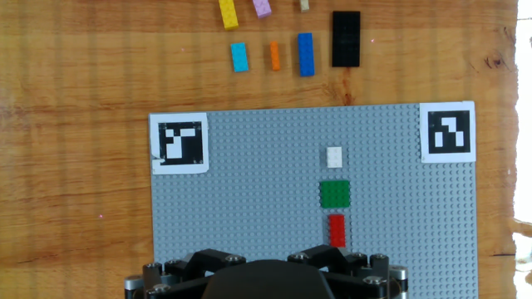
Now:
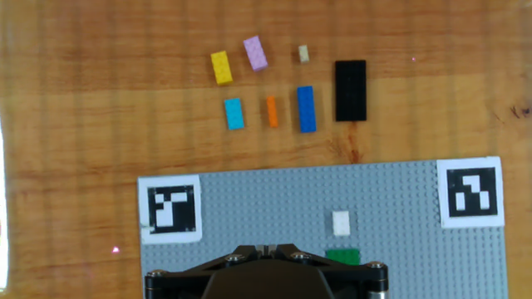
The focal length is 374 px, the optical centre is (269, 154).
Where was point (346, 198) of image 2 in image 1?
[339, 136]
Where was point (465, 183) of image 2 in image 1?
[443, 124]
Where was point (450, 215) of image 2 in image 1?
[430, 152]
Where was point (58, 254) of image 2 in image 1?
[72, 184]
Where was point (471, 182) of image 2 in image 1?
[449, 123]
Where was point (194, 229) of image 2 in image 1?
[201, 162]
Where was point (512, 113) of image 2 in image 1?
[485, 63]
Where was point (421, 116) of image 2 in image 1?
[407, 64]
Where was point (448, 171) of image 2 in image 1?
[429, 113]
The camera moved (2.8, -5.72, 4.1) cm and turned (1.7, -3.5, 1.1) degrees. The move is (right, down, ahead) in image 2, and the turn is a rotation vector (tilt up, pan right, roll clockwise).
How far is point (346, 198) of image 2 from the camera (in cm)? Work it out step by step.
Same point in image 1: (339, 136)
Lens distortion: small
Without the rotation = (339, 136) rotated by (-1.7, 3.5, -1.1) degrees = (363, 145)
Parallax in y = 145 - 198 = -53 px
Pixels from centre = 145 - 154 = -9 px
Depth = (focal length * move down - pixels from centre * move ahead) / parallax = (374 * (-5.72) - (-9) * 4.1) / (-53) = (-2139.28 - (-36.9)) / (-53) = -2102.38 / (-53) = 39.7 cm
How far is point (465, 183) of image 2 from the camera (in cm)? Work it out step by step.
Same point in image 1: (443, 124)
Lens distortion: small
Without the rotation = (443, 124) rotated by (-1.7, 3.5, -1.1) degrees = (471, 131)
Parallax in y = 131 - 183 = -52 px
Pixels from centre = 131 - 154 = -23 px
Depth = (focal length * move down - pixels from centre * move ahead) / parallax = (374 * (-5.72) - (-23) * 4.1) / (-52) = (-2139.28 - (-94.3)) / (-52) = -2044.98 / (-52) = 39.3 cm
